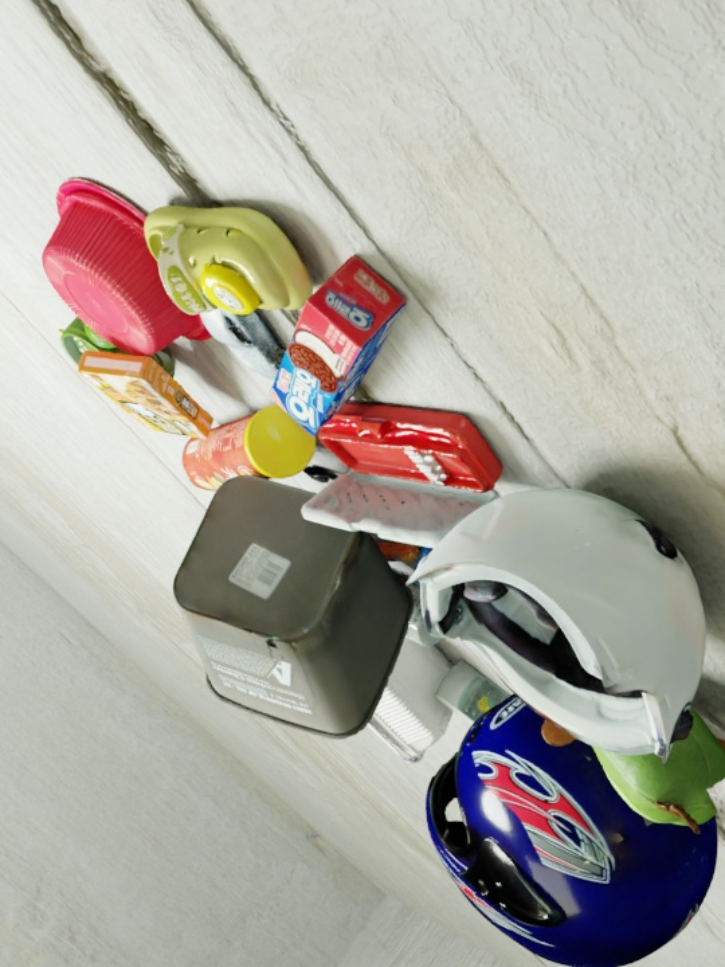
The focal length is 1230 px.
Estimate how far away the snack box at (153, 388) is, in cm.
121.8
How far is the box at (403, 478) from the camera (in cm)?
105.6
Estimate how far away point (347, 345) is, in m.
0.954
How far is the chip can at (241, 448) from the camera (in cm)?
127.2
